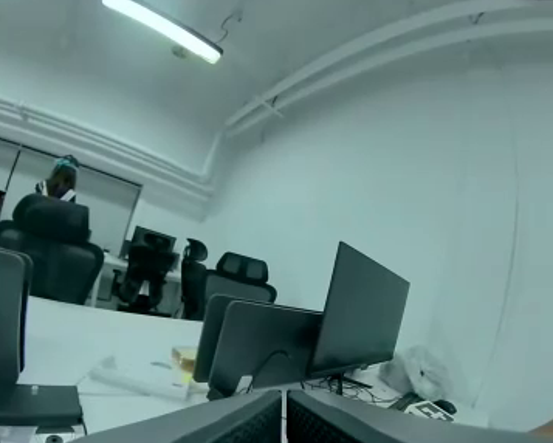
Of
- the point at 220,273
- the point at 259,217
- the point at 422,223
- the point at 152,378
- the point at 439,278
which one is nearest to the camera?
the point at 152,378

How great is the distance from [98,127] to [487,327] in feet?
12.059

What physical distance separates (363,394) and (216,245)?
8.907ft

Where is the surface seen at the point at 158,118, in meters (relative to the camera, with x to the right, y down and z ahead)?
(-1.490, -1.376, 2.861)

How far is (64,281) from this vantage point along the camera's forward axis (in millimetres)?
786

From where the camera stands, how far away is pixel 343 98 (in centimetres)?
225.2

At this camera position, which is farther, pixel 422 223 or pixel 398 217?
pixel 398 217

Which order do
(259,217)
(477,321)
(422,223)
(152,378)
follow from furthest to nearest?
1. (259,217)
2. (422,223)
3. (477,321)
4. (152,378)

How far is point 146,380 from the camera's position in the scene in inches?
15.96

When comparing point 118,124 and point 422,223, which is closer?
point 422,223

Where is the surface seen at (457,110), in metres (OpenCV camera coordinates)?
(1.166, -0.792, 1.308)

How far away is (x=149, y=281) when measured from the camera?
7.743 ft

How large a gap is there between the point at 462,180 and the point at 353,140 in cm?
96.3

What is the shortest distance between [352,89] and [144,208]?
297.2 cm

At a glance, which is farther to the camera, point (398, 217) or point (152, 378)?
point (398, 217)

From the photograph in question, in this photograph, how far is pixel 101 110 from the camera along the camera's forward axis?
245.5 centimetres

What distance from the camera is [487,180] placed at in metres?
1.043

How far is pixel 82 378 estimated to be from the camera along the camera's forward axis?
35.5 centimetres

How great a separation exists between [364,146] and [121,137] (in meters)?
2.704

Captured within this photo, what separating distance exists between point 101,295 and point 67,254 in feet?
7.702

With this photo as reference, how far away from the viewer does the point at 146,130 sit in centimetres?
277.4

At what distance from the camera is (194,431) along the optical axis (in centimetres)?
5.4

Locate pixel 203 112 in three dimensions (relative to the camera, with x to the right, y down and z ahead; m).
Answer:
(-0.994, -1.542, 3.187)
